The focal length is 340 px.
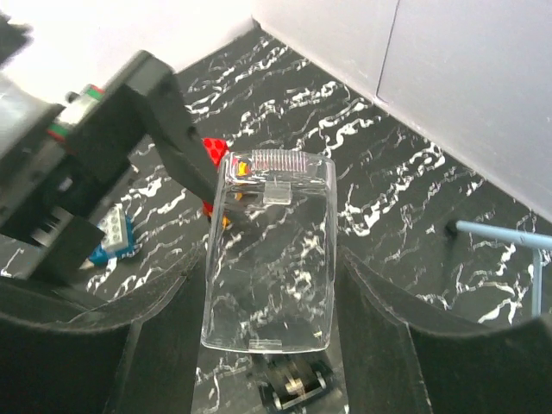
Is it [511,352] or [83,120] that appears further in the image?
[83,120]

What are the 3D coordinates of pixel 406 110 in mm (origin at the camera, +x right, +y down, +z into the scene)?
(227, -174, 588)

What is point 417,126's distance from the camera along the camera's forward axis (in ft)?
1.913

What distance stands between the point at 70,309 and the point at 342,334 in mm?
132

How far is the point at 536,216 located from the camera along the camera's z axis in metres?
0.483

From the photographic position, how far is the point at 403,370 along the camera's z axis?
6.6 cm

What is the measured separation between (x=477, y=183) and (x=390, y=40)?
0.262 meters

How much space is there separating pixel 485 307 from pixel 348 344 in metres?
0.405

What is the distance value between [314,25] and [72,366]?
0.718 metres

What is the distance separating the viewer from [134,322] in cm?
6.9

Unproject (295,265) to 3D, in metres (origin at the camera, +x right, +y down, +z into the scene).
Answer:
(0.008, 0.024, 0.151)

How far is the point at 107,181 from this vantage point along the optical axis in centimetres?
18.9

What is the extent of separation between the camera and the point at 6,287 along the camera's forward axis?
0.140m

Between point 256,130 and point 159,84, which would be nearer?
point 159,84

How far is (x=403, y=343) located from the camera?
2.60 inches

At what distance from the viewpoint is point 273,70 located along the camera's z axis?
2.313 feet

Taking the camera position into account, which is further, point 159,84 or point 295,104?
point 295,104
